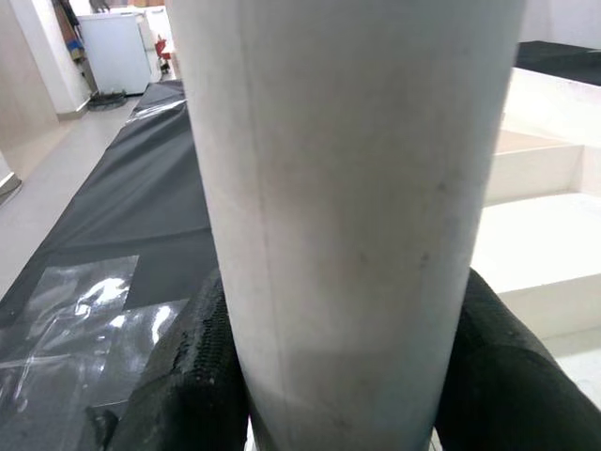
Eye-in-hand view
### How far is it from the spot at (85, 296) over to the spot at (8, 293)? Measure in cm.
About 5.1 cm

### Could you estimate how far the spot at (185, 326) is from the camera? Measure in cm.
About 6.6 cm

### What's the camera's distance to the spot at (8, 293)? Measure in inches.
About 9.0 in

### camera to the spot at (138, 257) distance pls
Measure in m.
About 0.247 m

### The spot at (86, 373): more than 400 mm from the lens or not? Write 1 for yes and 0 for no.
0

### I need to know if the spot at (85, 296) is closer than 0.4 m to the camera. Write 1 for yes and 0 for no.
1

